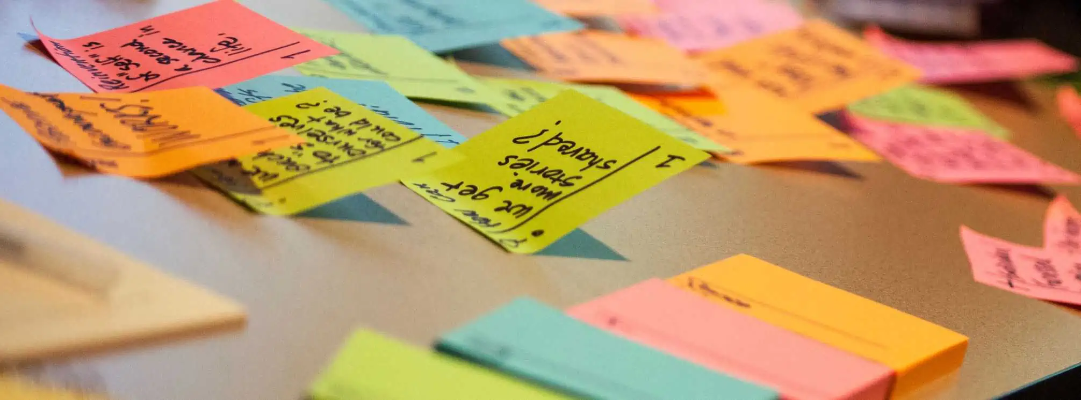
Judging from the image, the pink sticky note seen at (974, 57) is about 9.3 cm long.
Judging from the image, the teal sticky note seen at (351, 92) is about 6.9 cm long.
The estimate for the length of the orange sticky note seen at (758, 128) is 8.0 cm.
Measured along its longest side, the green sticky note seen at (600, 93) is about 7.9 cm.
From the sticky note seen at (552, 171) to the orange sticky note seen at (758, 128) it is 12.2 cm.
